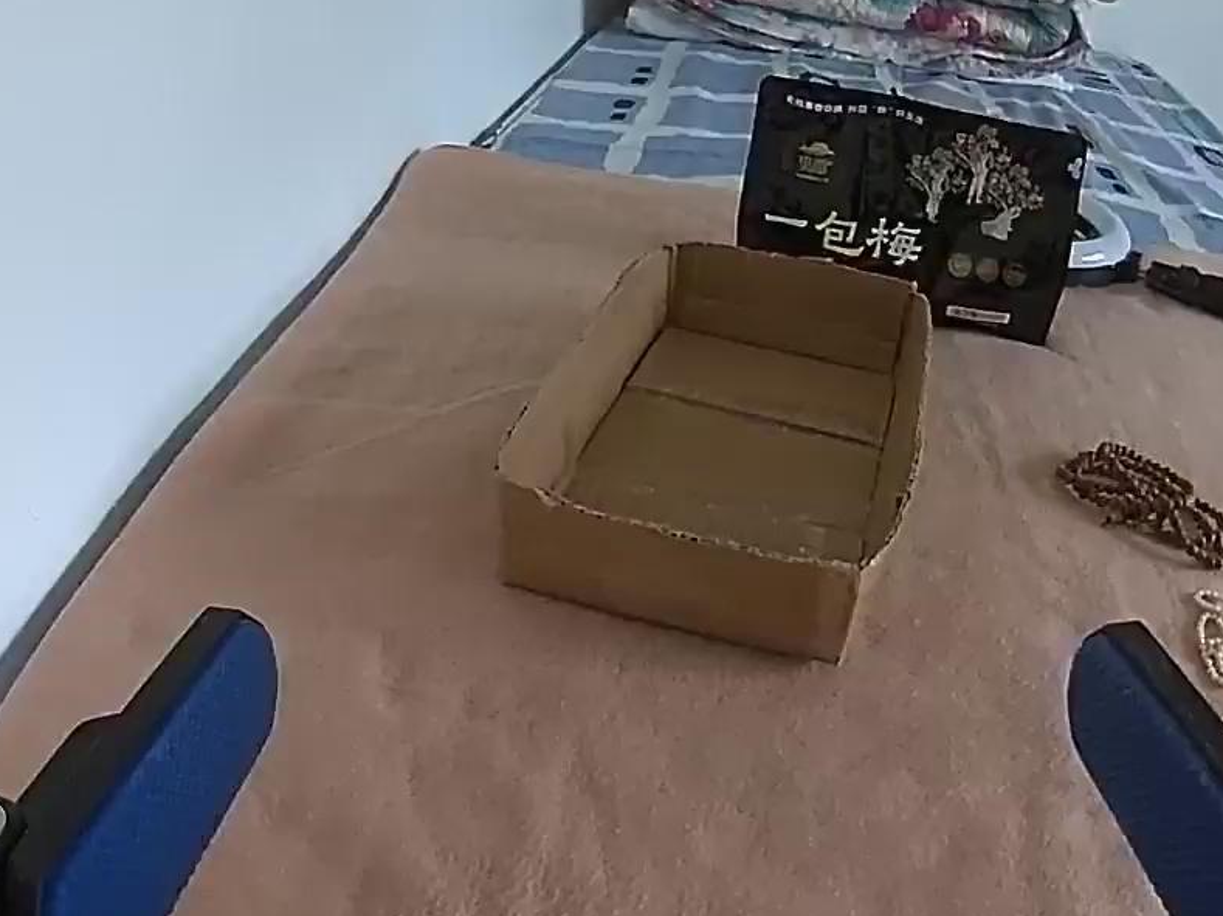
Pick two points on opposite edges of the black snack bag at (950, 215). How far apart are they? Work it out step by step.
Real size ≈ 23.4 cm
Edge pixels: (744, 174), (1071, 239)
Size in pixels = √((1071 - 744)² + (239 - 174)²) = 333 px
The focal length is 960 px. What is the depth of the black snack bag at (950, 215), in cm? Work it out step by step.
Distance = focal length × real size / size in pixels = 960 × 23.4 / 333 = 67.5 cm
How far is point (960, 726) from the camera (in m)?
0.370
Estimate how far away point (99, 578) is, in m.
0.394
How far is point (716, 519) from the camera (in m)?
0.460
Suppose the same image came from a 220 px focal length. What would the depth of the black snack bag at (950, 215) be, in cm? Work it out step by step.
Distance = focal length × real size / size in pixels = 220 × 23.4 / 333 = 15.5 cm
